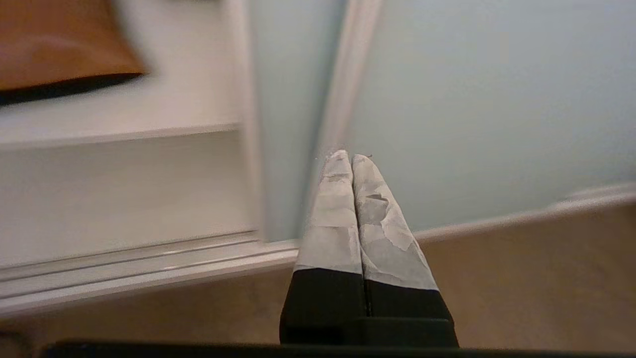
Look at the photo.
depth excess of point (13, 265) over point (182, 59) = 8 inches
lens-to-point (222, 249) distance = 34 inches
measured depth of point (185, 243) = 34 inches
